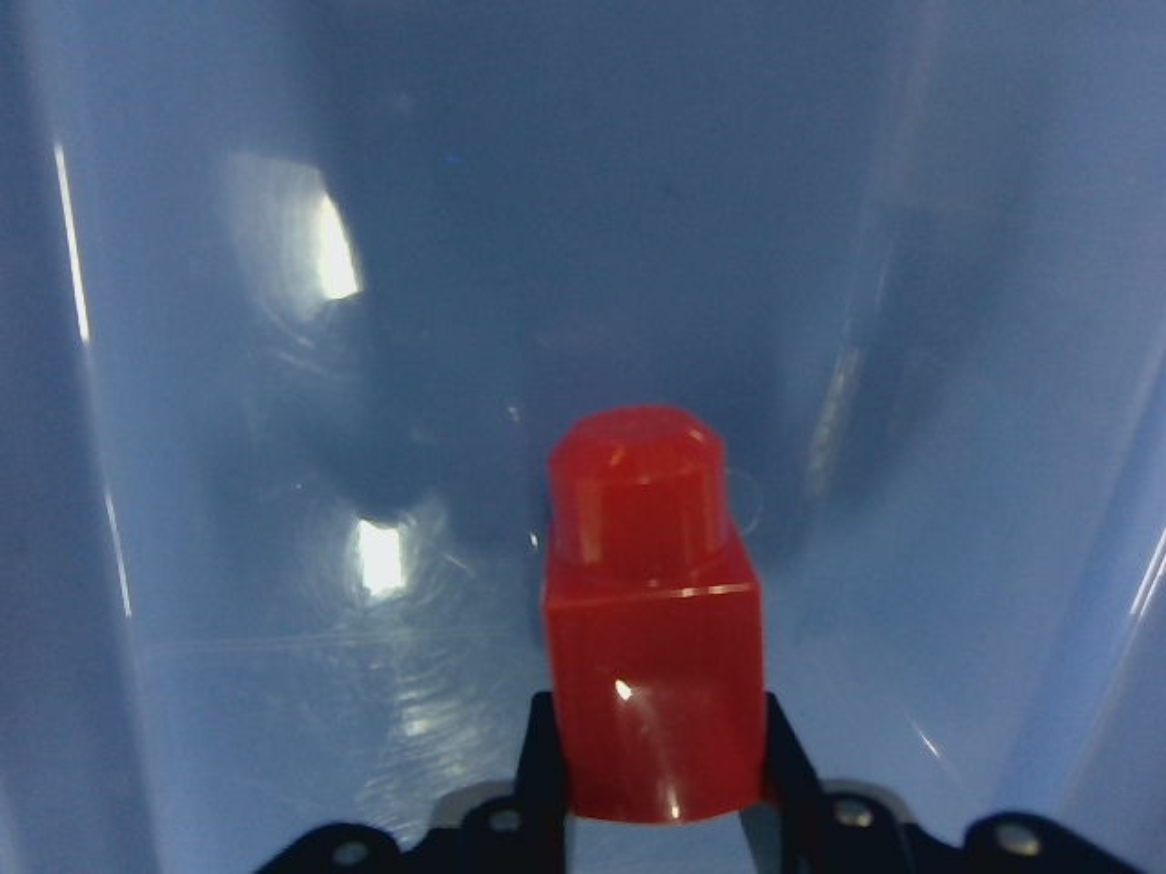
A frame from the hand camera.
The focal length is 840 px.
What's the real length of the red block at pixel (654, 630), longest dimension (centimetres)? close to 6.7 centimetres
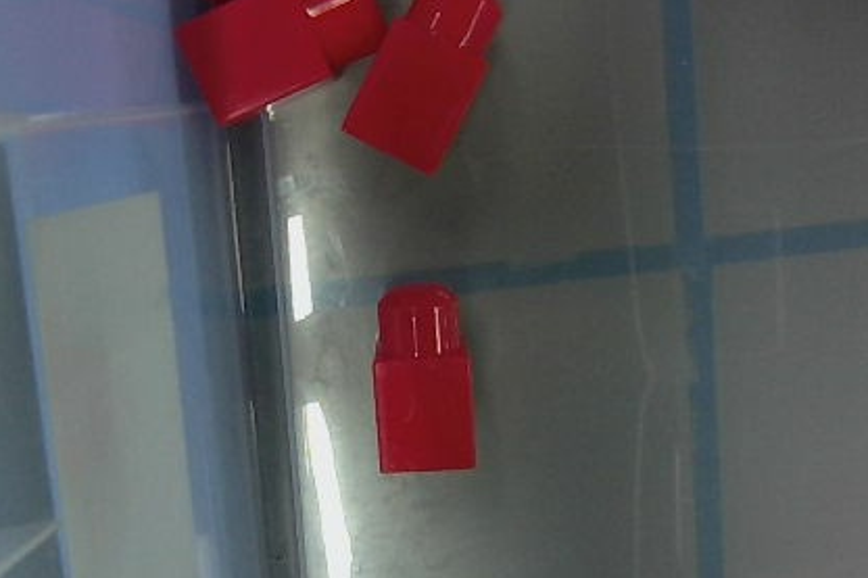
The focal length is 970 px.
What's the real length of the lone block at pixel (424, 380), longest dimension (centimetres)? close to 5.8 centimetres
